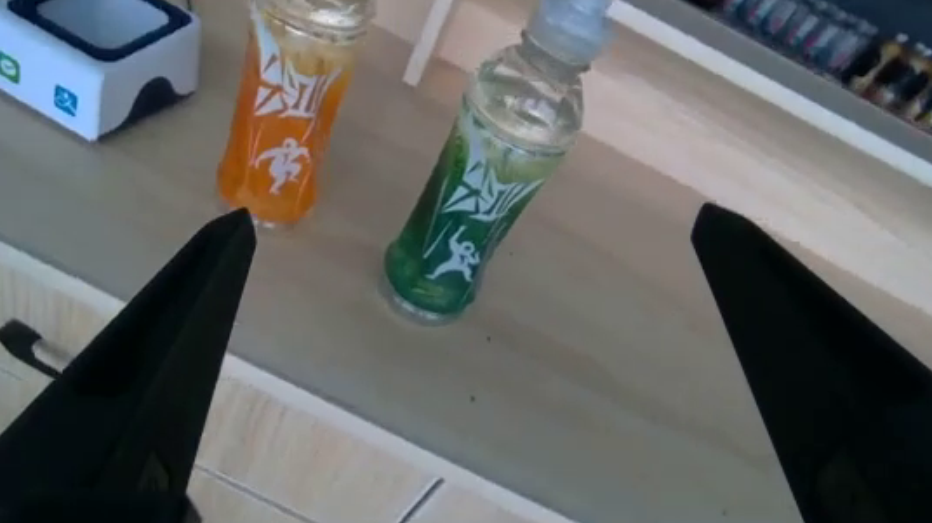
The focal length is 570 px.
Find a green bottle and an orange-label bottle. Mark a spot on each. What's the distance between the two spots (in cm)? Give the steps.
Green bottle: at (517, 125), depth ≈ 28.7 cm
Orange-label bottle: at (296, 65), depth ≈ 31.0 cm
Difference in the image plane ≈ 12.3 cm
Depth difference = 31.0 - 28.7 = 2.3 cm
Distance = √(difference in the image plane² + depth difference²) = √(12.3² + 2.3²) = 12.5 cm
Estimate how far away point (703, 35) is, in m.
0.546
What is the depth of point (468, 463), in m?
0.362
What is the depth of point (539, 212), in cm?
56.6
